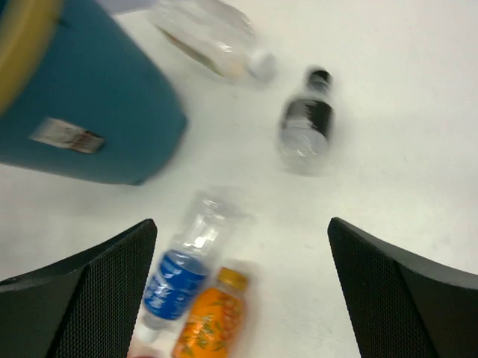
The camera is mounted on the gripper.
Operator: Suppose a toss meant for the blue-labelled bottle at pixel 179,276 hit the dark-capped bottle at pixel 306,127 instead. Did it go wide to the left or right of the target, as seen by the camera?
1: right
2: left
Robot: 1
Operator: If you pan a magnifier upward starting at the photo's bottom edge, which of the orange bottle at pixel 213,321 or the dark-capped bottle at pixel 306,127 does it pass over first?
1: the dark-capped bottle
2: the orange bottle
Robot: 2
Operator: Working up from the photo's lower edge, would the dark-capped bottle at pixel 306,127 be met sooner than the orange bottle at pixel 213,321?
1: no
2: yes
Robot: 1
